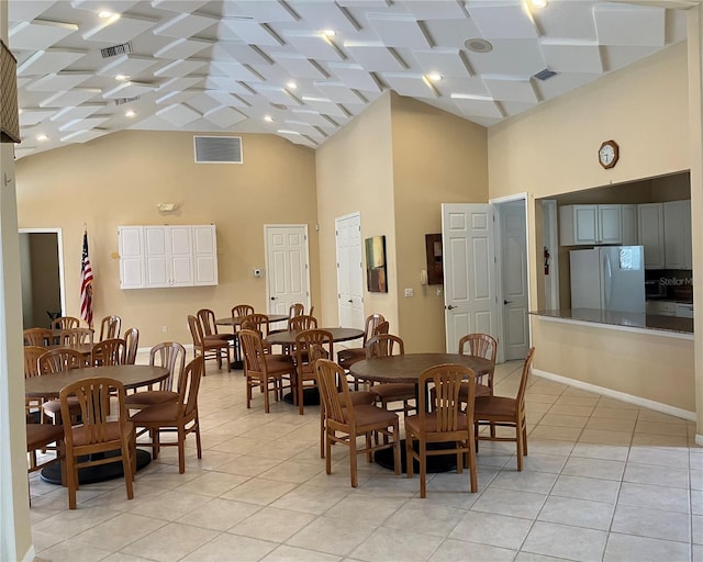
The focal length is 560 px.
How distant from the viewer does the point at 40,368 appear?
4902 millimetres

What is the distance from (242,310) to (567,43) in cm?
652

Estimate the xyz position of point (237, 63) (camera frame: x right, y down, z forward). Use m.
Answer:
(-1.50, -2.87, 7.32)

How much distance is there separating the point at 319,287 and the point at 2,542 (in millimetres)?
8722

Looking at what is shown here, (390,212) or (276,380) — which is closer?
(276,380)

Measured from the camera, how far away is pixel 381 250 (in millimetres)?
7793

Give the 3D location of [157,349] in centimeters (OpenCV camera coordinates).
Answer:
(-181, 64, 521)

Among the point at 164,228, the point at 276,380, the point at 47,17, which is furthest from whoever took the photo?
the point at 164,228

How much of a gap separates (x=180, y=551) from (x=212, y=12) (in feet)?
16.8

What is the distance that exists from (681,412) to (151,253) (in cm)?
850

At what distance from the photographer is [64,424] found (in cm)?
362

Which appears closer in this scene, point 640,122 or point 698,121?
point 698,121

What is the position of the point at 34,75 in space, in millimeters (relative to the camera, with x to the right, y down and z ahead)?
(-3526, -2292, 6195)

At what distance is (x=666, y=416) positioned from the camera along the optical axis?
16.9ft

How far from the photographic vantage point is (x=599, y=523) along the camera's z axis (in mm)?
3168

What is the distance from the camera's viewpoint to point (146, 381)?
4.29m

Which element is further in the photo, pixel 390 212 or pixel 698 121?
pixel 390 212

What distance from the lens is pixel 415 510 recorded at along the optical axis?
11.2ft

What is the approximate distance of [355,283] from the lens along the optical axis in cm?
906

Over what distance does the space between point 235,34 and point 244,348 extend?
3.60 metres

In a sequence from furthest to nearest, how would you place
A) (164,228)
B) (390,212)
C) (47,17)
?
(164,228) → (390,212) → (47,17)

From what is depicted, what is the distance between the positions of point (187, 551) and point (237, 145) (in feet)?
29.1

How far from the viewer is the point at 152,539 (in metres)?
3.20
